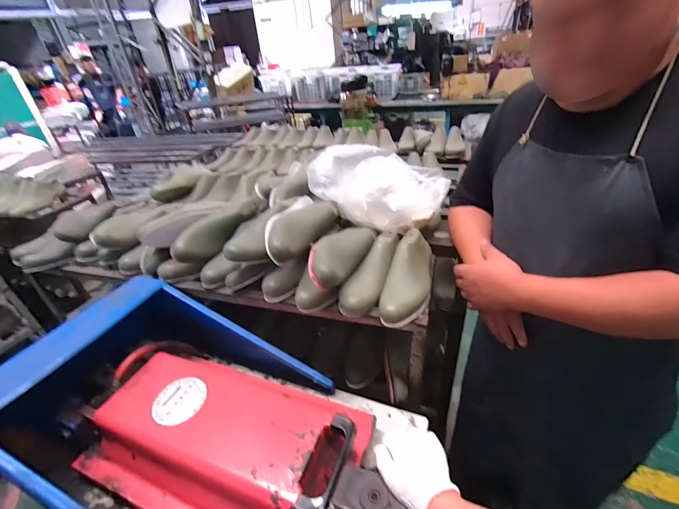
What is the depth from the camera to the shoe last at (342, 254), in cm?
71.3
